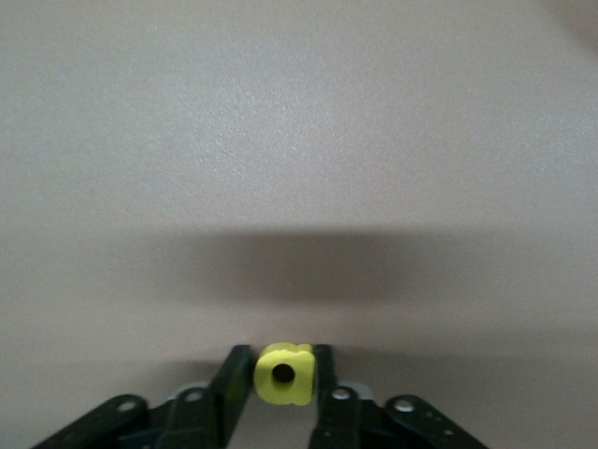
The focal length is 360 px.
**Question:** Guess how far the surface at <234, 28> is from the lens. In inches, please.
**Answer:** 5.5 in.

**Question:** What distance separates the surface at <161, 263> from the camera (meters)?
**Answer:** 0.149 m.

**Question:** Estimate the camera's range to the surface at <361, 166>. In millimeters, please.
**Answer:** 146 mm.

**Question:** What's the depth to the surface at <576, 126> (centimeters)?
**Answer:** 14.6 cm.

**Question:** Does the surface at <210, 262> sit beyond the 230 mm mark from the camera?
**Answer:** No.

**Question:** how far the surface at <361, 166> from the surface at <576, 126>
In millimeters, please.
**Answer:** 89 mm.

